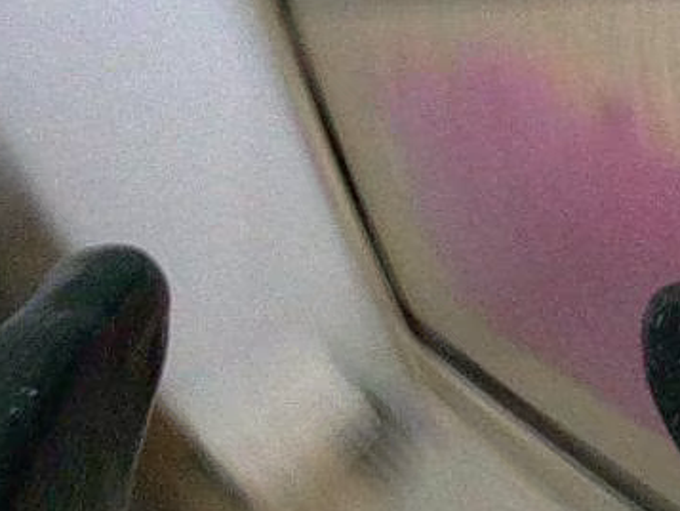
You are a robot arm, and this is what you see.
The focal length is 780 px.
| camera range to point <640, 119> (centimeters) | 57.2 |
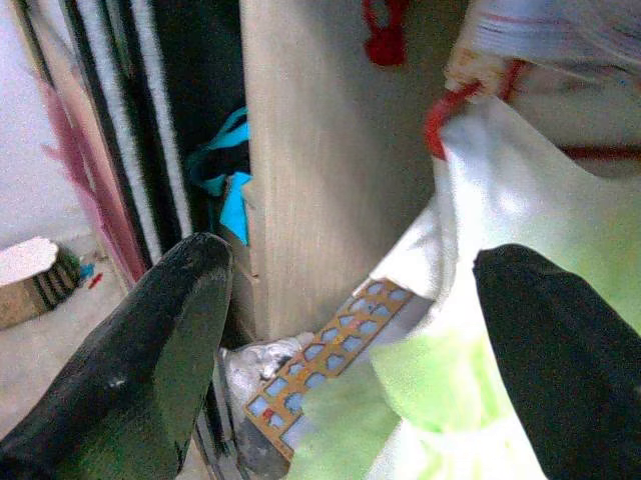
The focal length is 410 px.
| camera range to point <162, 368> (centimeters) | 6.2 |
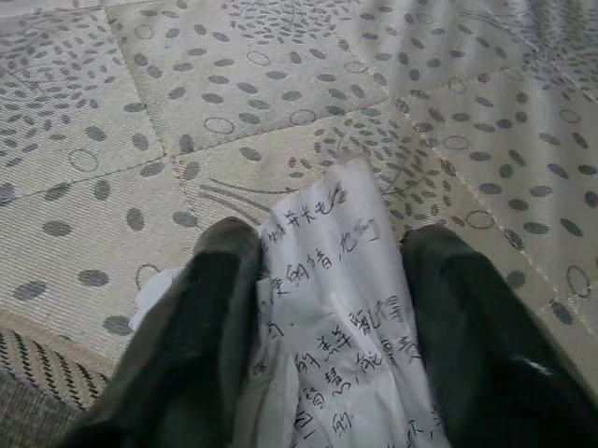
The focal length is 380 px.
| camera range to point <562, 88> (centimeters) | 18.6 |
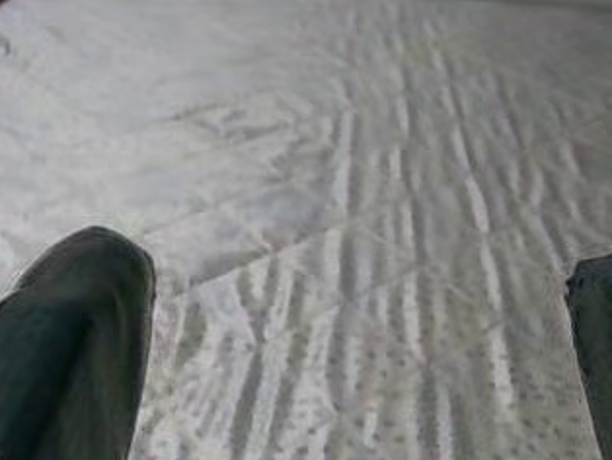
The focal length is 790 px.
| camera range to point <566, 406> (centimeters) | 62.1 |
